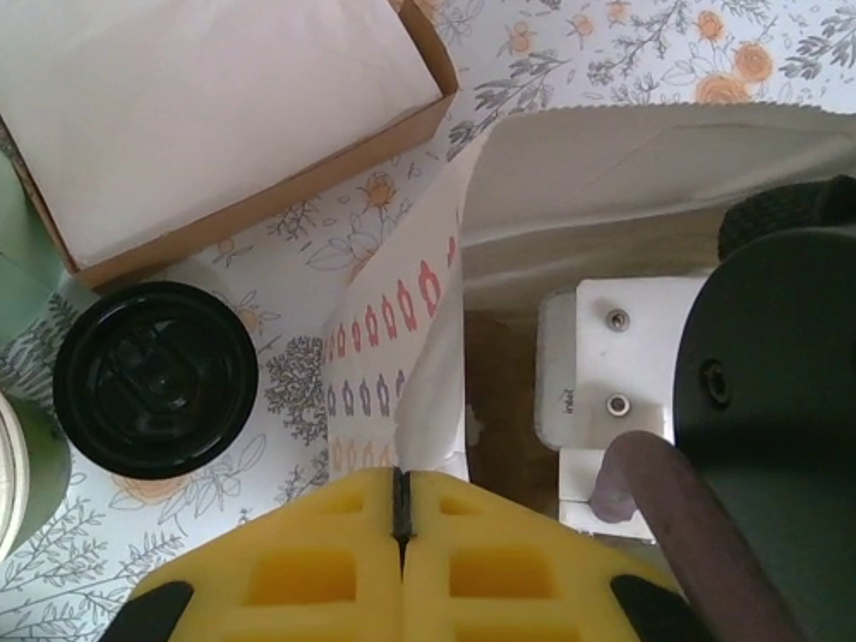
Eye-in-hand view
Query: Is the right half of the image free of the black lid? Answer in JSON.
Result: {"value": "yes"}
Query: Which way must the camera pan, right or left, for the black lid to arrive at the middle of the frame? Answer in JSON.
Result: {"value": "left"}
